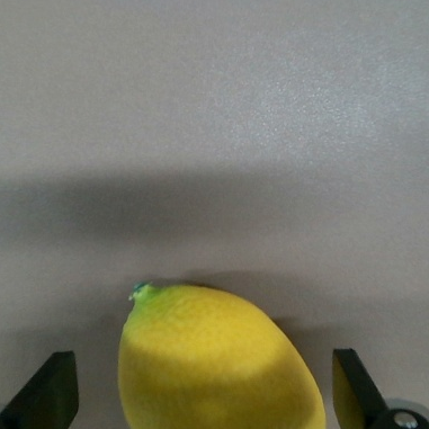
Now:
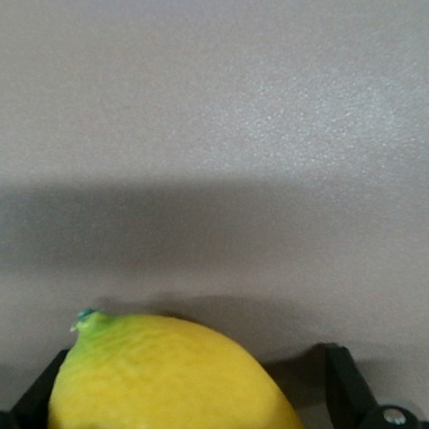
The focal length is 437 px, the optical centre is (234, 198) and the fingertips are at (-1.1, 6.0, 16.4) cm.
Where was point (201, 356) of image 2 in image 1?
[230, 312]
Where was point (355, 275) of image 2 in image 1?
[346, 251]
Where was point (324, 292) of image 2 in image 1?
[322, 265]
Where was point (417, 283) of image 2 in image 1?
[398, 254]
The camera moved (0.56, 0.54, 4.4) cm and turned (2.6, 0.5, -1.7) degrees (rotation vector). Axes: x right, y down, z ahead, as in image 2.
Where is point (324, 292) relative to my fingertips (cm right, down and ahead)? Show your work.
In image 1: (322, 265)
Lens distortion: small
Without the rotation = (322, 265) rotated by (-2.6, -0.5, 1.7) degrees = (316, 288)
Parallax in x = 316 - 324 = -8 px, too small to triangulate
Depth by eye: about 14.9 cm
Right of the camera = (x - centre x) * depth / focal length = (324 - 234) * 14.9 / 437 = 3.1 cm
Down from the camera = (y - centre y) * depth / focal length = (292 - 198) * 14.9 / 437 = 3.2 cm
From the fingertips = (right, down, depth) - fingertips = (3.1, 3.2, 14.9) - (-1.1, 6.0, 16.4) = (4.2, -2.8, -1.5) cm
Between the fingers? no
